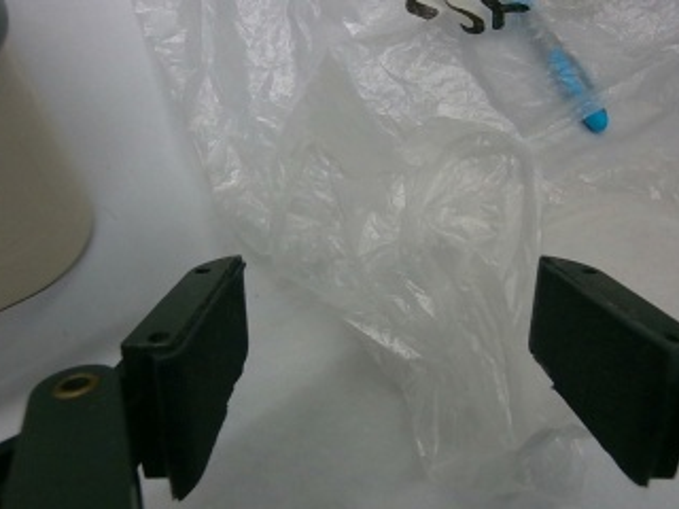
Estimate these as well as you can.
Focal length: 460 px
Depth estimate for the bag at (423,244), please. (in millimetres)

161 millimetres.

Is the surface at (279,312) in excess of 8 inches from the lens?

No.

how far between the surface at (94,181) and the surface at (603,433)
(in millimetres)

182 millimetres.

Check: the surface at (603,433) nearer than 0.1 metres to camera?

Yes.

